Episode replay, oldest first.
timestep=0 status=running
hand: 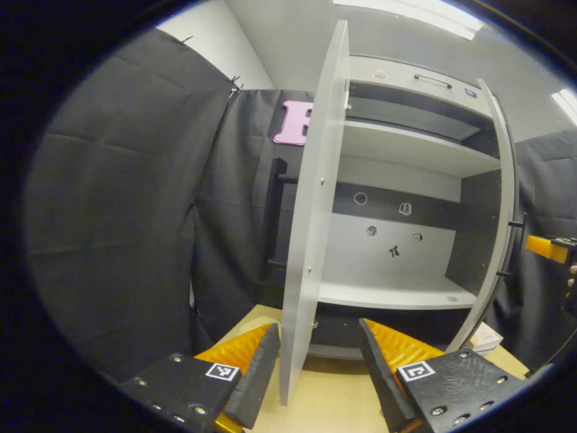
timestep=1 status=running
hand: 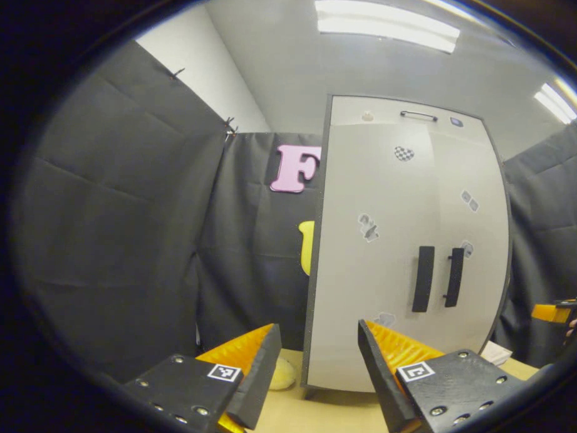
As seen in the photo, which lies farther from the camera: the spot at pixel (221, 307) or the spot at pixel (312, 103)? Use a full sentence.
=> Of the spot at pixel (221, 307) and the spot at pixel (312, 103), the one sitting further away is the spot at pixel (312, 103).
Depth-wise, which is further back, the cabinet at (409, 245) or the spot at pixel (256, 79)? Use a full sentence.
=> Of the cabinet at (409, 245) and the spot at pixel (256, 79), the one farther from the camera is the spot at pixel (256, 79).
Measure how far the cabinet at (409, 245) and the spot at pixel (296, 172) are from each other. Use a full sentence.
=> The actual distance between the cabinet at (409, 245) and the spot at pixel (296, 172) is close to 77.5 centimeters.
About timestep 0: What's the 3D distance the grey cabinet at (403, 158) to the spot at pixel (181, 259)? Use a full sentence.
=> The straight-line distance between the grey cabinet at (403, 158) and the spot at pixel (181, 259) is 99.5 centimeters.
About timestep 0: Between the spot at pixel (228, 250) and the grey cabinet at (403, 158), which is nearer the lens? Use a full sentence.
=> For the grey cabinet at (403, 158) versus the spot at pixel (228, 250), closer to the camera is the grey cabinet at (403, 158).
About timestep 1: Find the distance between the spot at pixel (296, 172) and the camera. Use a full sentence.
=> In camera coordinates, the spot at pixel (296, 172) has a depth of 102.7 centimeters.
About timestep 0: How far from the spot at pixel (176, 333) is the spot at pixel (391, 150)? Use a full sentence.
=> Taking depth into account, the spot at pixel (391, 150) and the spot at pixel (176, 333) are 121.1 centimeters apart.
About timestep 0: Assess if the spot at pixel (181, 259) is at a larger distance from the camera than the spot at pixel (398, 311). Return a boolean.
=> true
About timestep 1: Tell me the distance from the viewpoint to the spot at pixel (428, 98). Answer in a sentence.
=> The distance between the camera and the spot at pixel (428, 98) comes out to 132.9 centimeters.
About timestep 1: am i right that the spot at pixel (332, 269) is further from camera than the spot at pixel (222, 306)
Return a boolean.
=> false
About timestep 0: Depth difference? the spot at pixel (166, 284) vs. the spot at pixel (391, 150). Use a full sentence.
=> Measured from the camera, the spot at pixel (166, 284) sits behind the spot at pixel (391, 150) by 19.0 centimeters.
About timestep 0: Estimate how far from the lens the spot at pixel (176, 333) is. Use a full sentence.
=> Measured from the camera, the spot at pixel (176, 333) is 68.5 centimeters away.
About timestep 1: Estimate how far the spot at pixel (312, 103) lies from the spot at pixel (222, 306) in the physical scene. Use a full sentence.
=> The spot at pixel (312, 103) lies at a distance from the spot at pixel (222, 306) of about 221.0 centimeters.
